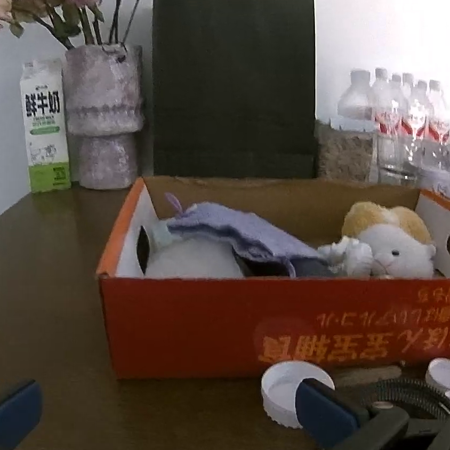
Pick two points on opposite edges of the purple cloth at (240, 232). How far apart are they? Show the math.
Physical span ≈ 10.5 cm
Opposite edges: (179, 211), (311, 258)
Apparent span = √((311 − 179)² + (258 − 211)²) = 140 px
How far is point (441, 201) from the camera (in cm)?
35.6
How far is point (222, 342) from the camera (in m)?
0.221
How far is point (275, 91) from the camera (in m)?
0.547
